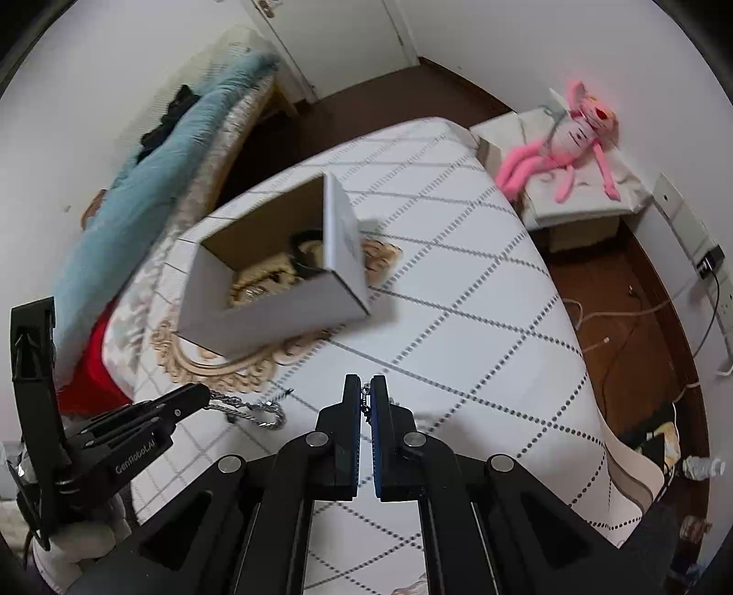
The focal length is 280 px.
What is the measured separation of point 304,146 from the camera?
1.373 m

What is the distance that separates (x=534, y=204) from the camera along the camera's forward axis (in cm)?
47.9

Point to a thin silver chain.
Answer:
[364,406]

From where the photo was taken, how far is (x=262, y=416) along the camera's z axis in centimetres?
22.8

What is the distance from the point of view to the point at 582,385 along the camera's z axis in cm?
14.5

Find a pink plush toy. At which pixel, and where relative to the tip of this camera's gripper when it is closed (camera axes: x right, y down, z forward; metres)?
(563, 147), offset (0.470, -0.425, 0.330)

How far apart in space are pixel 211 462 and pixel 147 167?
72.5cm

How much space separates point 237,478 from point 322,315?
0.563 feet

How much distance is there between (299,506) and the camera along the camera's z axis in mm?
48

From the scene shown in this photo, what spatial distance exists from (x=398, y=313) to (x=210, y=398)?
0.542 feet

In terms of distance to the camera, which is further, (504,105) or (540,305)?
(504,105)

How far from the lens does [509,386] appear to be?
16.8cm

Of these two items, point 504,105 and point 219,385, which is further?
point 504,105

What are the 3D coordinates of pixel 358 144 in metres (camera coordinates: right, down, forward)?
(-0.009, -0.243, 0.363)

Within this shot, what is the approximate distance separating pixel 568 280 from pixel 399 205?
557 millimetres

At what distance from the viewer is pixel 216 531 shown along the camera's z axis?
39 mm

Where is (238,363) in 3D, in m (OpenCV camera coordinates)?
(-0.130, 0.054, 0.267)

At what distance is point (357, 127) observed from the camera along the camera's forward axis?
126.9 centimetres

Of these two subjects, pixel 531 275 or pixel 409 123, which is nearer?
pixel 531 275
